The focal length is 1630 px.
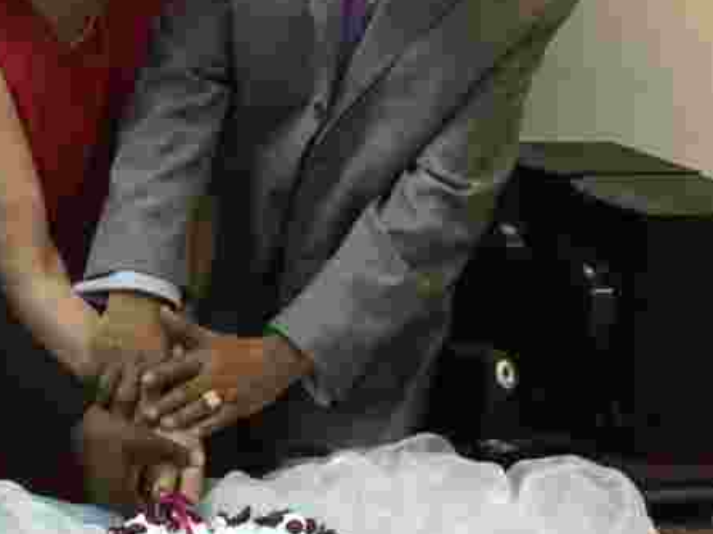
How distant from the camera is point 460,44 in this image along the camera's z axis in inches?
75.8

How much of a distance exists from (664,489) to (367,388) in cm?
38

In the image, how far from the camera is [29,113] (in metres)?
1.87

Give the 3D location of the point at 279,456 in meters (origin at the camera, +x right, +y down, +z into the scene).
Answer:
(-0.10, 0.24, 2.10)

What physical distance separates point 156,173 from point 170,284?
0.43 ft

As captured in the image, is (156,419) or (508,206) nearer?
(156,419)

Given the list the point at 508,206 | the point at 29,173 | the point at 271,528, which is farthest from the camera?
the point at 508,206

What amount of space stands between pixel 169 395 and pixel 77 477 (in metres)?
0.16

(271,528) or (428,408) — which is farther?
(428,408)

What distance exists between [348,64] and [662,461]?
2.06ft

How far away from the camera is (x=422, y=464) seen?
5.52 feet

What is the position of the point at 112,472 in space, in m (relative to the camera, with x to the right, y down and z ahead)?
(-0.26, 0.22, 1.74)

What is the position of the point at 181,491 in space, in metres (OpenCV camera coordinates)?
(-0.19, 0.24, 1.73)

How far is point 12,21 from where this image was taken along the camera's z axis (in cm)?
187

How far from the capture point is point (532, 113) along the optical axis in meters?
3.14

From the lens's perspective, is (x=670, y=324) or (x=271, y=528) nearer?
(x=271, y=528)

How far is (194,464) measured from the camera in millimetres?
1788

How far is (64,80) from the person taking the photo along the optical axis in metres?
1.90

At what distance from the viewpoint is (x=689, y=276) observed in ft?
6.72

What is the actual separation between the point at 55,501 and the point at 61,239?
471 mm

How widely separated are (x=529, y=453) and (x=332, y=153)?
46 centimetres

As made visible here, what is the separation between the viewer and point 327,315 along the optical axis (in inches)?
76.1

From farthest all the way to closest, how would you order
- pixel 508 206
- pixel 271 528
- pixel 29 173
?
pixel 508 206, pixel 29 173, pixel 271 528
